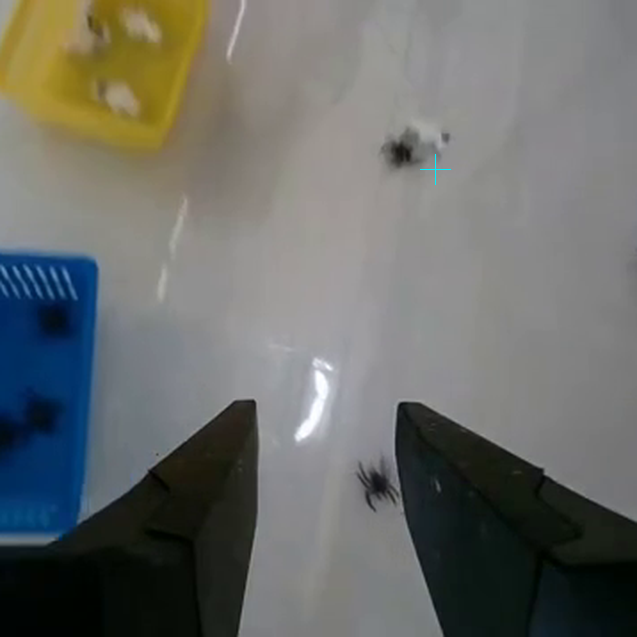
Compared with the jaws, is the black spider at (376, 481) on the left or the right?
Right.
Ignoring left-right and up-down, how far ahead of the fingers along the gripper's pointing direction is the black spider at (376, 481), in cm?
23.3 centimeters.
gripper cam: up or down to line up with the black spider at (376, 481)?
Down.
